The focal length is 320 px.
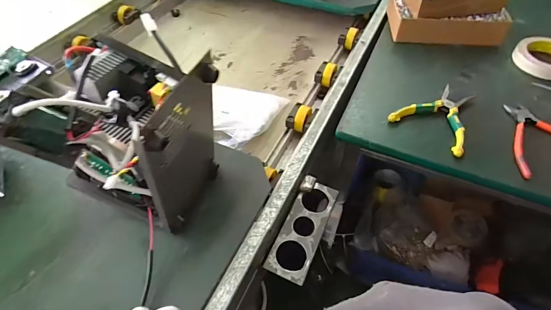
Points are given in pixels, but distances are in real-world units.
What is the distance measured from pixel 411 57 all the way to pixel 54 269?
66.5 cm

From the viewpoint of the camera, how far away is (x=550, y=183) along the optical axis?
1.429ft

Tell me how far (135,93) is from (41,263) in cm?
23.5

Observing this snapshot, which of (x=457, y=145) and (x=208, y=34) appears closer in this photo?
(x=457, y=145)

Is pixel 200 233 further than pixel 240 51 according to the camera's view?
No

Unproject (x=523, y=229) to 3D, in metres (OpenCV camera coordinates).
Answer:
(0.627, 0.188, 0.808)

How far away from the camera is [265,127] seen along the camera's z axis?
58.3cm

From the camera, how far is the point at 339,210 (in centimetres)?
68.6

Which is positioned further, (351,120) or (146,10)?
(146,10)

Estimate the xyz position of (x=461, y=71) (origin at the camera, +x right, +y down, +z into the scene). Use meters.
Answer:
(0.340, -0.153, 0.586)

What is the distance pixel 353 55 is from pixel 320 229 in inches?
14.31

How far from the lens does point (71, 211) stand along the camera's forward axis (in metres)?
0.423

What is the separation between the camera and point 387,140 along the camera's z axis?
0.498 metres

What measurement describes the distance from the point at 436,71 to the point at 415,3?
13.7 cm

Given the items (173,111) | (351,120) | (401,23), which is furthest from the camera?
(401,23)

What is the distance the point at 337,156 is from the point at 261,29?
44.3 cm

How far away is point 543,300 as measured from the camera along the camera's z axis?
779mm

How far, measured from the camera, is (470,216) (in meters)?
0.913

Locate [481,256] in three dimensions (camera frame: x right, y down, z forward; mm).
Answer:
(583, 288, 904)

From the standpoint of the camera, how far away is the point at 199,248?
38.5cm

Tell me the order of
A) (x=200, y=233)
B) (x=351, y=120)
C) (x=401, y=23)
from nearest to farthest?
1. (x=200, y=233)
2. (x=351, y=120)
3. (x=401, y=23)

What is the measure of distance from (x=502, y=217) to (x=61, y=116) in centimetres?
99.2

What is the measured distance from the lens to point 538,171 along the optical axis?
0.436 meters
